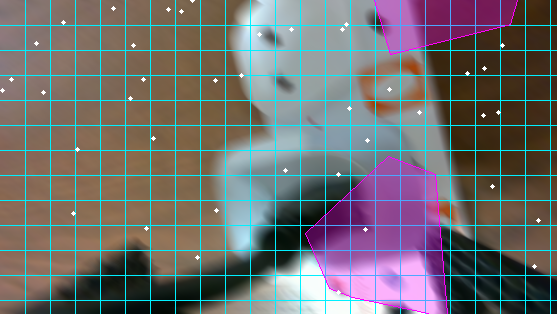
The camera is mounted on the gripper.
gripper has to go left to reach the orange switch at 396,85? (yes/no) no
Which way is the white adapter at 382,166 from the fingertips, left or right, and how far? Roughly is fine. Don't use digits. right by three centimetres
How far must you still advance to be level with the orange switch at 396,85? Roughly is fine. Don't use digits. three centimetres
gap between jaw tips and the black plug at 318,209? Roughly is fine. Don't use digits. five centimetres
